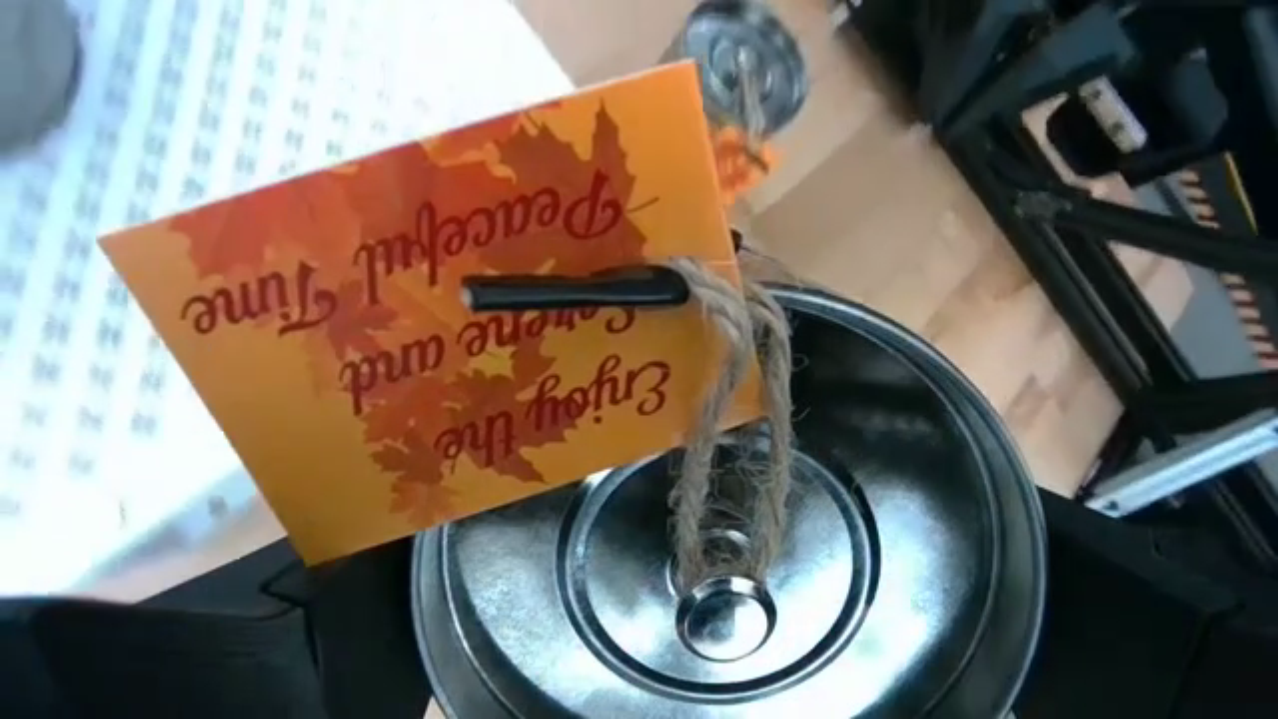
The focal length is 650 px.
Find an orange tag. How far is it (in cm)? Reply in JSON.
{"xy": [432, 270], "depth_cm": 6.2}
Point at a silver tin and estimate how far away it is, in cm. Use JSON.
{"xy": [729, 550], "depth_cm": 7.8}
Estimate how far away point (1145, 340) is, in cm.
55.2
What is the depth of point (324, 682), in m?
0.06
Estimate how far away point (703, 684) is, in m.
0.09
